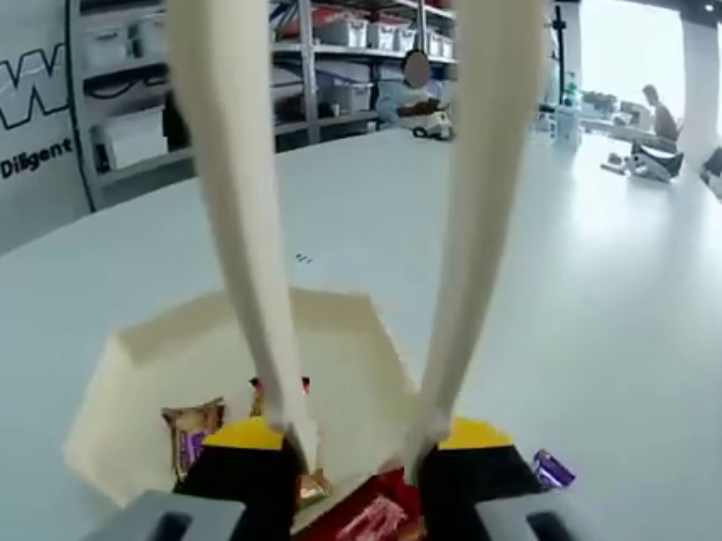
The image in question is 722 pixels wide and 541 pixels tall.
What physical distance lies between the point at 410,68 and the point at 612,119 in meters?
1.932

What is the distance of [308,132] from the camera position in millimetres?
2230

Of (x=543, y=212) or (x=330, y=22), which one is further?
(x=330, y=22)

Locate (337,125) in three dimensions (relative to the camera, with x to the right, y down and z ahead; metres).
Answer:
(-0.176, -1.079, 2.515)

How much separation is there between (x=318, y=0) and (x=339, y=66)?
2.020ft

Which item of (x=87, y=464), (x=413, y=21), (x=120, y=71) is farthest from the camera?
(x=413, y=21)

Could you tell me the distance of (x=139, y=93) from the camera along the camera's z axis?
5.922 ft

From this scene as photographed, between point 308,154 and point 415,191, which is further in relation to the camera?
point 308,154

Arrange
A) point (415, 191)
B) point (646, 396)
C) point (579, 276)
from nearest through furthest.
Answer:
point (646, 396) → point (579, 276) → point (415, 191)

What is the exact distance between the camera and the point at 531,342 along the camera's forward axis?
24.2 cm

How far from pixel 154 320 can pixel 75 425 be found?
107 millimetres

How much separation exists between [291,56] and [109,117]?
133.5 centimetres

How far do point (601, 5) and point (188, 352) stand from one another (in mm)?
5481

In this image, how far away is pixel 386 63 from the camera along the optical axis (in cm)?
292.6

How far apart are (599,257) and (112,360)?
0.473 m

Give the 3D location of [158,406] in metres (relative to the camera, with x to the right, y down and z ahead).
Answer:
(-0.129, 0.088, 0.190)

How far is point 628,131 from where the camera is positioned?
221.8 cm

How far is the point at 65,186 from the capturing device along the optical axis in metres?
1.627

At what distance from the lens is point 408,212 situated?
48.5cm

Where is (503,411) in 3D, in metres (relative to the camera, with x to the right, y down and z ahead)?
(0.085, 0.085, 0.191)

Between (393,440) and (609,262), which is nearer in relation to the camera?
(393,440)

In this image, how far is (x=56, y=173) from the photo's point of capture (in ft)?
5.095

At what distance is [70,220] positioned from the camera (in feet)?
5.590
